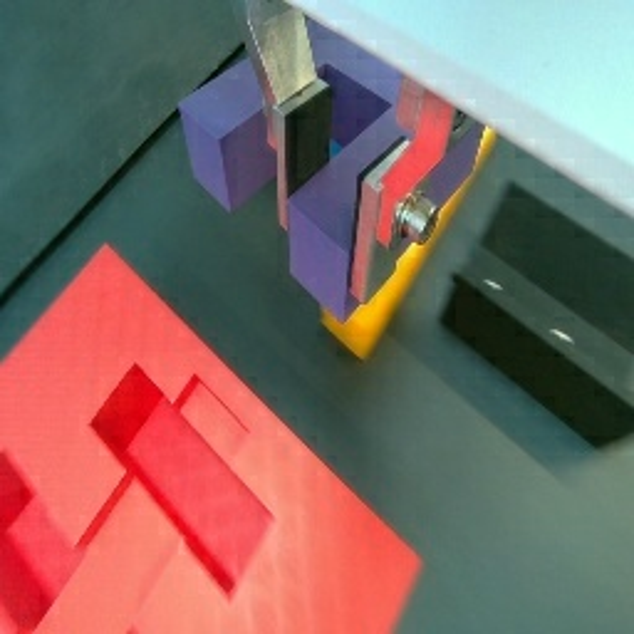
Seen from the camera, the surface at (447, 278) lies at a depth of 29.2 cm.
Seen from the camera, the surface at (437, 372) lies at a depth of 26.7 cm.
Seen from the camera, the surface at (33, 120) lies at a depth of 29.7 cm.
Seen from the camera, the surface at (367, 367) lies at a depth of 27.1 cm.
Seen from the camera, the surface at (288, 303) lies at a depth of 29.1 cm.
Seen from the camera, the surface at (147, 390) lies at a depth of 24.3 cm.
